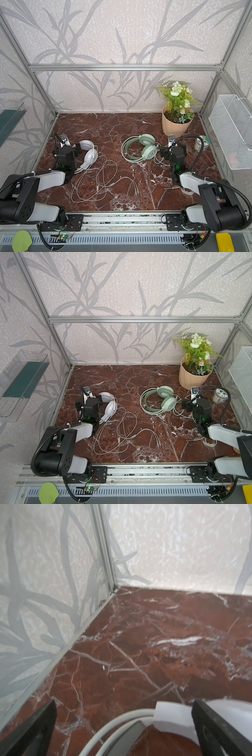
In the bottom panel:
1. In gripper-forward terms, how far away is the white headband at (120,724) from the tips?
Approximately 2.4 in.
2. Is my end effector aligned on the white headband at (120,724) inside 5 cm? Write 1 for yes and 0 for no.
0
